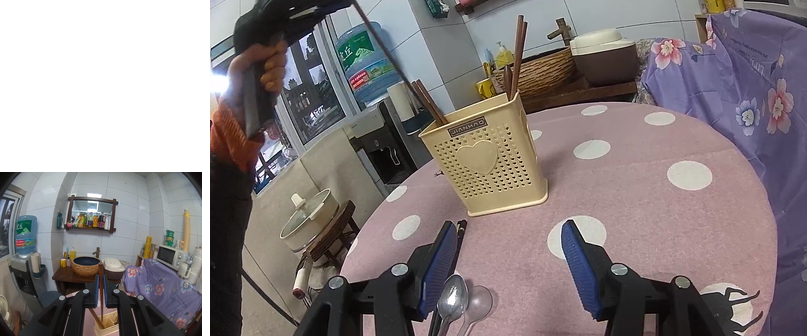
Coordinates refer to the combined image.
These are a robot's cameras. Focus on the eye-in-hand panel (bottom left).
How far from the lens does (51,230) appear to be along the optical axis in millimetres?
653

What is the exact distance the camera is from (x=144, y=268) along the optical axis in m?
1.043

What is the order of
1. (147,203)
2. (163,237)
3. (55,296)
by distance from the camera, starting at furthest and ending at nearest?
(147,203)
(163,237)
(55,296)

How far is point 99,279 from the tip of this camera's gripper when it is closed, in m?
0.013

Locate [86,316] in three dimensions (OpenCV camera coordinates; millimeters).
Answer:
(-92, 366, 367)

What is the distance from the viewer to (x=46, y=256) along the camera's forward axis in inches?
27.99

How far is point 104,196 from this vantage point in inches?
37.71

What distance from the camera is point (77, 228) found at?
96.9 cm

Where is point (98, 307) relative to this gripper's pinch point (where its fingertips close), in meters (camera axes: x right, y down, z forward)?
(-0.018, 0.315, 0.320)

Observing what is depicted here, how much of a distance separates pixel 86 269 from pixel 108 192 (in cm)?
122.4

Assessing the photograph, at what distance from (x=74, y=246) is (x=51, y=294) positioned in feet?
2.516

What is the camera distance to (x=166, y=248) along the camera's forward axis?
772 mm

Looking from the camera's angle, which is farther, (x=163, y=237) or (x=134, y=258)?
(x=134, y=258)

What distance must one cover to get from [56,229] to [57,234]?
65mm

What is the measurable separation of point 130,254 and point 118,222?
591mm

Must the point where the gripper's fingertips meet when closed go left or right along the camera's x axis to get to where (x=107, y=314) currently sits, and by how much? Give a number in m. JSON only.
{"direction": "right", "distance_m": 0.028}

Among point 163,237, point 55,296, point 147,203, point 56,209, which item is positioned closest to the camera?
point 56,209

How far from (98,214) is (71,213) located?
16.24 inches

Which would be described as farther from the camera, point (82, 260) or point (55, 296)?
point (82, 260)

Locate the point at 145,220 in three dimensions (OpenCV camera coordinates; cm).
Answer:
(81.7, -67.6, 115.5)

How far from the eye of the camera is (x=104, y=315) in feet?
0.862

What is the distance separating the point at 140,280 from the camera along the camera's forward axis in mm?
834

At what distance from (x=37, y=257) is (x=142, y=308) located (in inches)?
30.01

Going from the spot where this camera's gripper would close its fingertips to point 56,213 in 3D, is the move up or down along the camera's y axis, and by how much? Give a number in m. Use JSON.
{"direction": "up", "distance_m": 0.532}

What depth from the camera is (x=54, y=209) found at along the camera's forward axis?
601mm

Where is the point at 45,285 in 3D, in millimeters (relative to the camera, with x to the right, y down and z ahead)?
(-748, 389, 789)

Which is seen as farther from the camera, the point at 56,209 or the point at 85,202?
the point at 85,202
